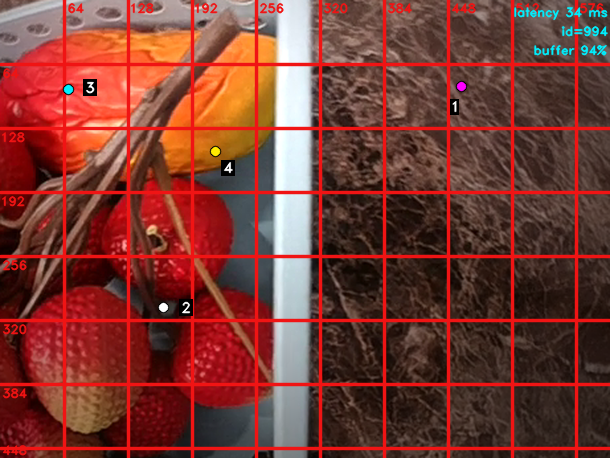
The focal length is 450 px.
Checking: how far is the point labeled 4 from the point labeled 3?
4.6 cm

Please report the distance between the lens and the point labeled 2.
13.2 cm

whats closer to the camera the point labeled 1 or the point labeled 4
the point labeled 4

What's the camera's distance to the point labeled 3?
11.1 cm

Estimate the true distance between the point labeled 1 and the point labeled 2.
12.8 cm

